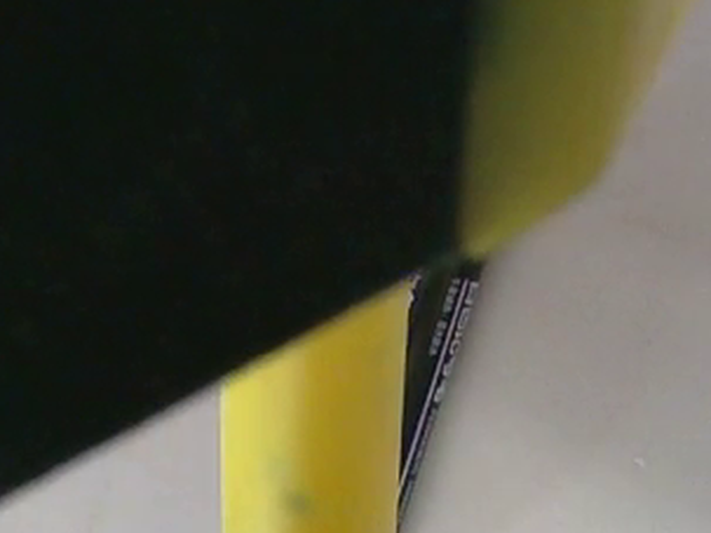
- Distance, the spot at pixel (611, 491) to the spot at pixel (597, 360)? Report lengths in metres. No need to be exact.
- The estimated distance from the spot at pixel (597, 360) to the spot at pixel (611, 491) is 0.03 metres.
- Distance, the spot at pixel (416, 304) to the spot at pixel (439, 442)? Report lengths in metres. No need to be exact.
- The estimated distance from the spot at pixel (439, 442) to the spot at pixel (416, 304) is 0.03 metres.
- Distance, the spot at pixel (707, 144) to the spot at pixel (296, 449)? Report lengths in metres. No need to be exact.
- The estimated distance from the spot at pixel (296, 449) to the spot at pixel (707, 144) is 0.14 metres.
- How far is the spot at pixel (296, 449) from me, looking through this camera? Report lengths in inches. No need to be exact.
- In camera coordinates, the spot at pixel (296, 449) has a depth of 3 inches.
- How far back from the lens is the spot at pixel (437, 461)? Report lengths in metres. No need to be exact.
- The spot at pixel (437, 461) appears at a camera distance of 0.20 metres.
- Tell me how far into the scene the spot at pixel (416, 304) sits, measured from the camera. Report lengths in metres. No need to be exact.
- The spot at pixel (416, 304) appears at a camera distance of 0.19 metres.
